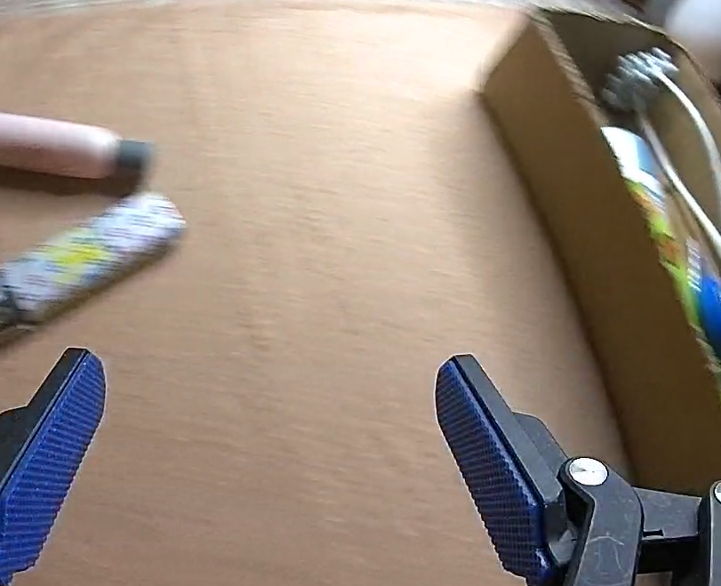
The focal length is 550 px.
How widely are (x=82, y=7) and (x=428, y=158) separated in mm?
197

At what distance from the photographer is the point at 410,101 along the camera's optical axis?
0.915 ft

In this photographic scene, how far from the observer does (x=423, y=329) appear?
230 millimetres

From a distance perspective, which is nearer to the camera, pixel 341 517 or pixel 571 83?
pixel 341 517

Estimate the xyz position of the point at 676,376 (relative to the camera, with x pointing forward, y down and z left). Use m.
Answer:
(0.215, 0.042, -0.142)

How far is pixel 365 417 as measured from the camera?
20.6cm

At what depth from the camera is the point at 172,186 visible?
0.210 m

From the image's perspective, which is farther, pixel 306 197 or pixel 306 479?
pixel 306 197

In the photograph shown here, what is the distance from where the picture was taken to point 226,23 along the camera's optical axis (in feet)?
0.831

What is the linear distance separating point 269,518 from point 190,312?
81 millimetres

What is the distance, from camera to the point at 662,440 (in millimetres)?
226

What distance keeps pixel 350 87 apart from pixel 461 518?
8.28 inches

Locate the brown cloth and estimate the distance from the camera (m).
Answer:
(268, 227), 0.220 m

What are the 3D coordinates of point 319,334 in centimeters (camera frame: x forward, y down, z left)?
(21.2, 1.6, 1.6)

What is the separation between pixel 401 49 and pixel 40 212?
21.6cm

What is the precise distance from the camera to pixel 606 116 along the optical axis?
1.118 ft

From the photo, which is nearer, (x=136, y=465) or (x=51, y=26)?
(x=136, y=465)

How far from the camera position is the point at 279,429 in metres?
0.192
